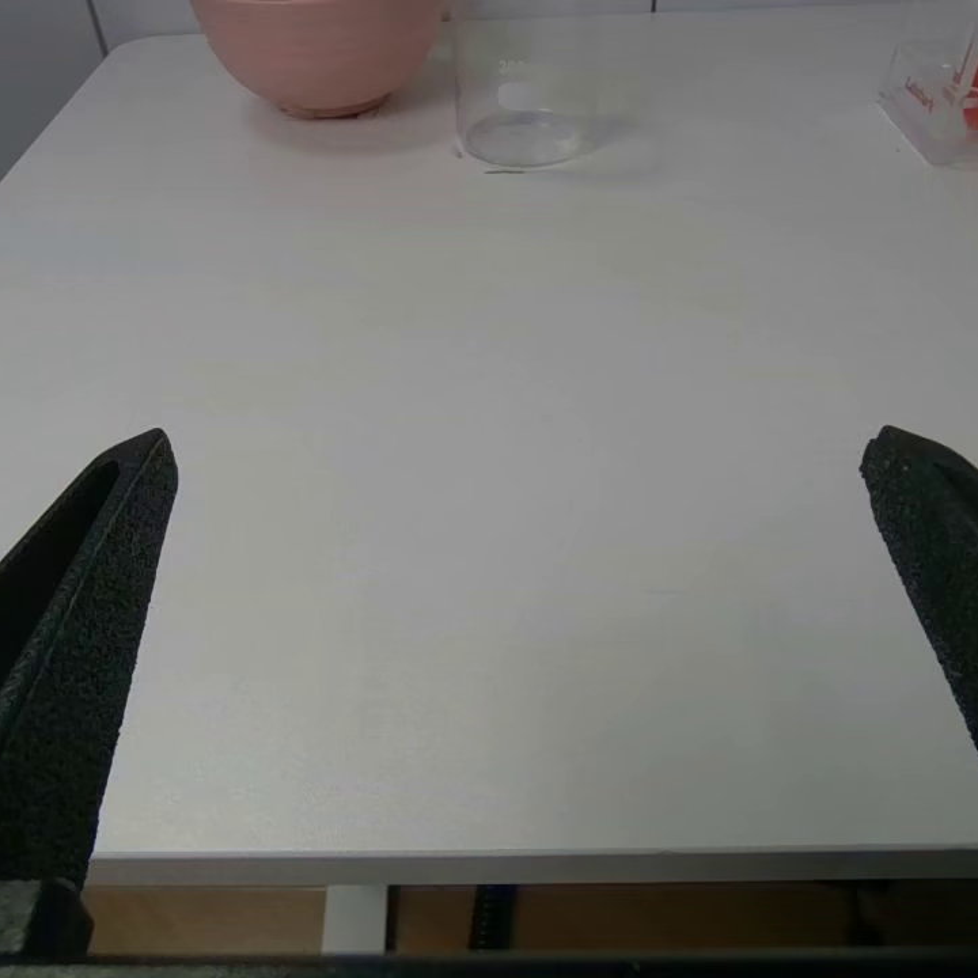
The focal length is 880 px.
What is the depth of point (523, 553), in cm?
26.9
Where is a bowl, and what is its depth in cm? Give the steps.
Position in the image: (323, 56)
Endpoints: (220, 59), (424, 59)
Apparent span = 424 − 220 = 204 px
Physical span ≈ 11.2 cm
Depth = focal length × physical span ÷ apparent span = 880 × 11.2 ÷ 204 = 48.3 cm
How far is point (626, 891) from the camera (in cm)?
21.3
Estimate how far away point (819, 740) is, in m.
0.219
